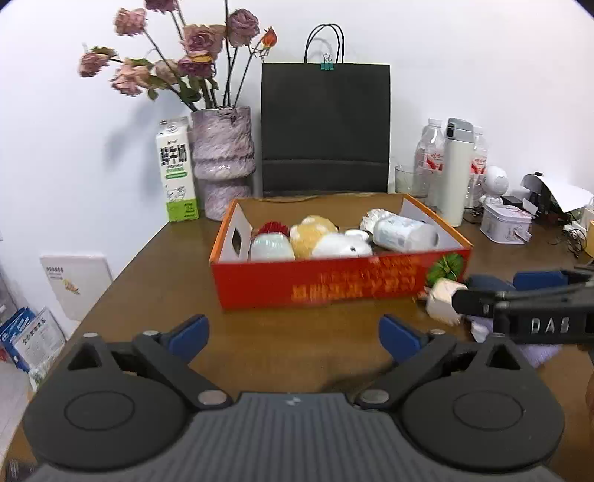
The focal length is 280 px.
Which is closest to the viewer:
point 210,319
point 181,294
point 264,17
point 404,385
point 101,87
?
point 404,385

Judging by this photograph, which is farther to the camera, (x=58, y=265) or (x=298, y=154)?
(x=58, y=265)

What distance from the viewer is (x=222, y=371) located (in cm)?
24.5

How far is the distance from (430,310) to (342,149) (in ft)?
1.13

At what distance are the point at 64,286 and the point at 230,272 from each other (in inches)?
40.63

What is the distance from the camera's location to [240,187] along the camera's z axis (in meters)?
0.56

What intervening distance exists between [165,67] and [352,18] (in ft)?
1.38

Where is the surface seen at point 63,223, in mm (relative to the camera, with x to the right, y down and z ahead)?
(-807, -88, 712)

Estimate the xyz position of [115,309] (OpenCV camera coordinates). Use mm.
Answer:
(-251, 85, 322)

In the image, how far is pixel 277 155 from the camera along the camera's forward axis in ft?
1.70

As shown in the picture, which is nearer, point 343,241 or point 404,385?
point 404,385

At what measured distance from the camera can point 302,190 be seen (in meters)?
0.55

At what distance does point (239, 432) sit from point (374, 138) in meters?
0.53

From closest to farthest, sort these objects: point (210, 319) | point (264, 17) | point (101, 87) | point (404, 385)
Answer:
point (404, 385)
point (210, 319)
point (264, 17)
point (101, 87)

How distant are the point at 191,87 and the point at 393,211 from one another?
46.8 centimetres

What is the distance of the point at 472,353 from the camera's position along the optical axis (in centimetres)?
7.7

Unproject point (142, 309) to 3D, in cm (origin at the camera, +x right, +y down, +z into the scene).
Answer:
(-20.6, 8.2, 32.6)

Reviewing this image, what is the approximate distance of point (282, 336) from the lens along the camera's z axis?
0.29m

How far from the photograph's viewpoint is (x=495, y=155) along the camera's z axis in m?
0.58

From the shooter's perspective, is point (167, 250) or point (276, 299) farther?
point (167, 250)

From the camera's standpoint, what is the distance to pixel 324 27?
1.552 ft

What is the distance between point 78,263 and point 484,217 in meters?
1.24

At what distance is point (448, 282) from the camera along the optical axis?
30.0 centimetres
